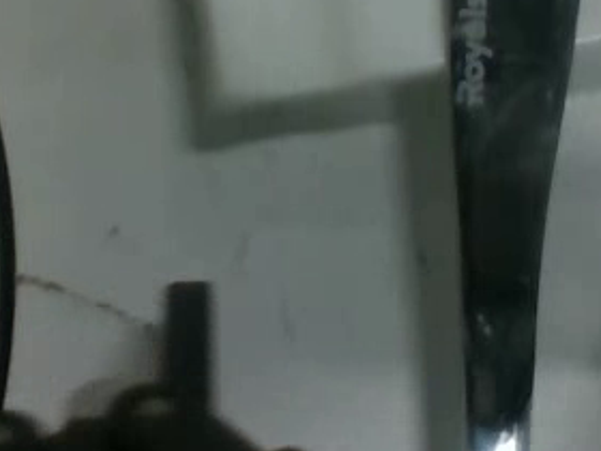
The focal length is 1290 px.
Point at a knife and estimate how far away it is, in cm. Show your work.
Location: (509, 78)
Opposite edges: (450, 59), (570, 64)
Size in the image = √((570 − 450)² + (64 − 59)²) = 120 px
Actual size ≈ 1.7 cm
Distance = focal length × actual size ÷ size in the image = 1290 × 1.7 ÷ 120 = 18.3 cm
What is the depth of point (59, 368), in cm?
20.5
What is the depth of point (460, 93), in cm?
19.5
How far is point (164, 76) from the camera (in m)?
0.21
